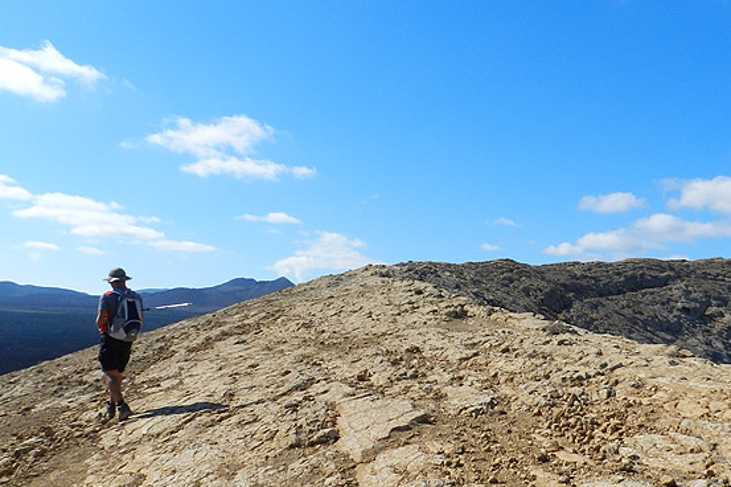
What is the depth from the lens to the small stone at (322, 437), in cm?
622.3
